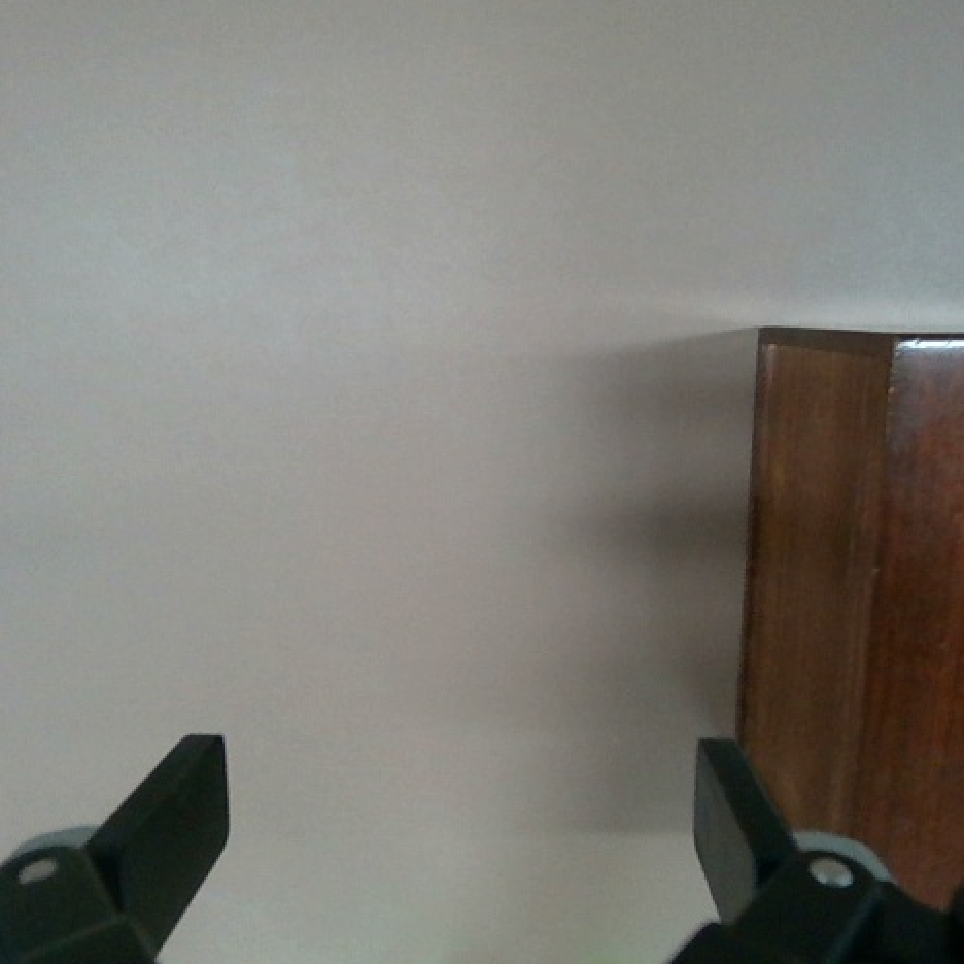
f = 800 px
Prompt: Check whether the wooden box at [950, 701] sits less than 140 mm away from the jaw tips. Reply YES or NO.
Response: NO

